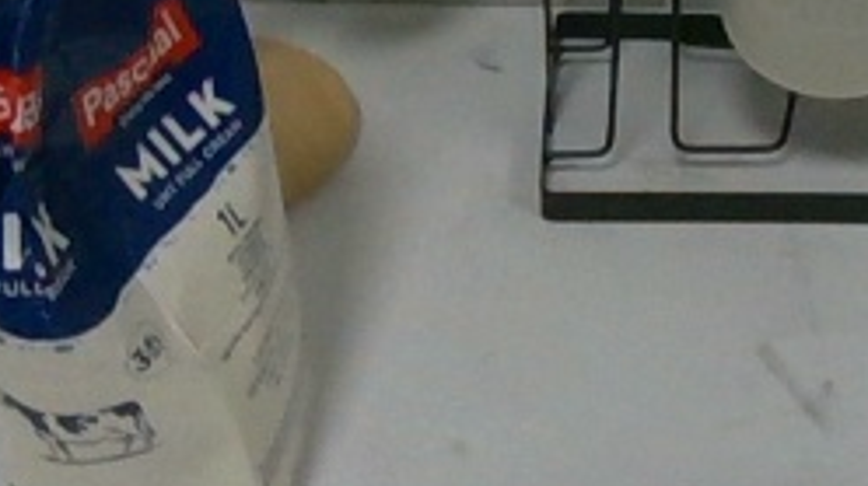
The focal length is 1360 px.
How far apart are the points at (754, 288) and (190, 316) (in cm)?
21.0
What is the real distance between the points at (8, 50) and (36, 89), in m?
0.010
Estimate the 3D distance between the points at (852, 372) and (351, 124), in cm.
22.4
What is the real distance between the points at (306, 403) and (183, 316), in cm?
8.7
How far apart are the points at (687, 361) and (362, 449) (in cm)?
11.7
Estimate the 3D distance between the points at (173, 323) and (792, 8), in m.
0.217
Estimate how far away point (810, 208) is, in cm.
52.4
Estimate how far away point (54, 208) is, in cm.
31.2
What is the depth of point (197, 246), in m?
0.350
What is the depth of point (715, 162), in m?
0.547
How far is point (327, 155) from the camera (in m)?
0.537
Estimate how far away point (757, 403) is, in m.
0.442
